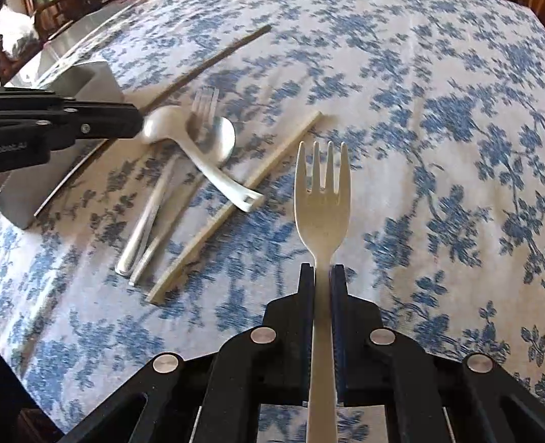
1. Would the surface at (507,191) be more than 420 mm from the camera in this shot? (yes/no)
No
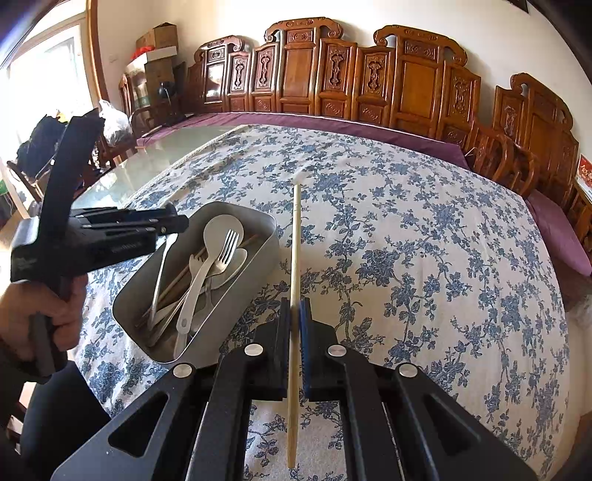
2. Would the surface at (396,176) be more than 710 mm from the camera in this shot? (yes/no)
No
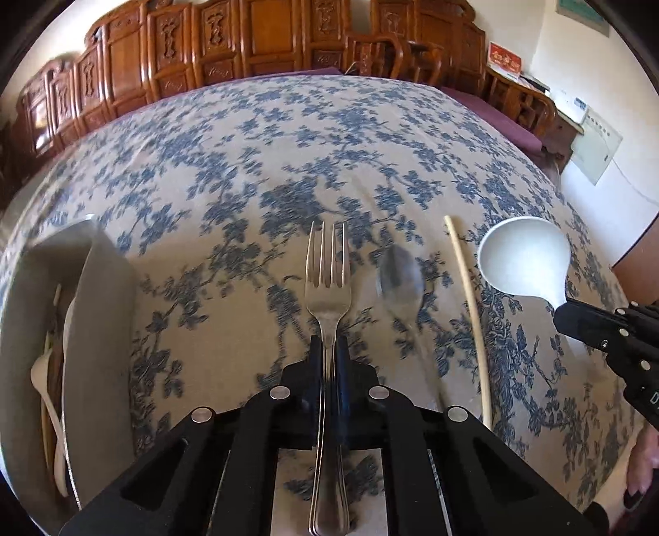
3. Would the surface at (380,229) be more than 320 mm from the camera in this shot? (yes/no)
No
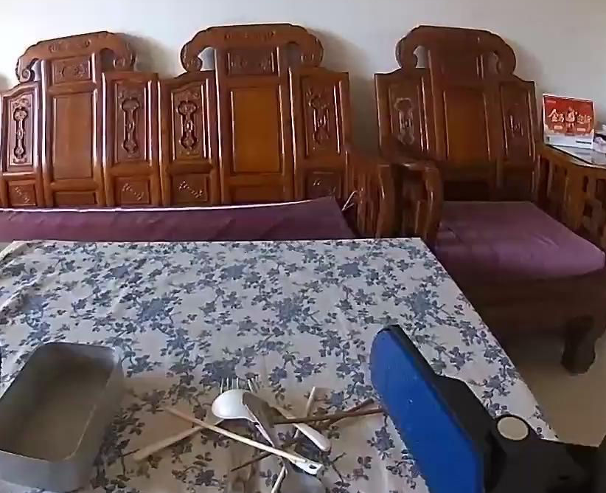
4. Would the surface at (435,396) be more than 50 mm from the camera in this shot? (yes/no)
Yes
